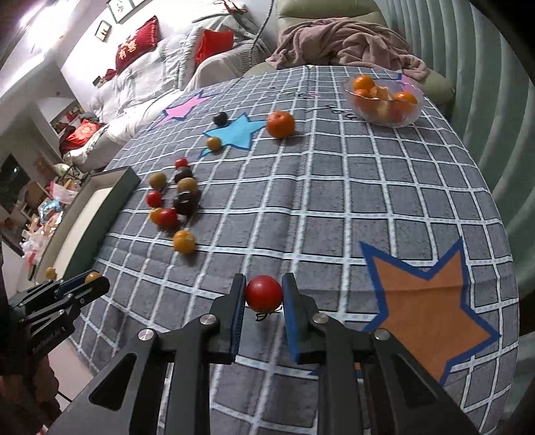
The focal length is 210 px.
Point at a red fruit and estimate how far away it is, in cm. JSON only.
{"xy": [262, 292], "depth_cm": 10.2}
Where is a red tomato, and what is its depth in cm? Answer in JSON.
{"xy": [181, 162], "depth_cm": 26.7}
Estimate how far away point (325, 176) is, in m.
0.197
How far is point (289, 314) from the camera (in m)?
0.083
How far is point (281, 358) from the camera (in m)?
0.118
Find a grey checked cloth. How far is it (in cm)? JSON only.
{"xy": [296, 204], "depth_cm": 18.7}
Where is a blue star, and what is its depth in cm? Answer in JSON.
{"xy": [236, 135], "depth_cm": 29.4}
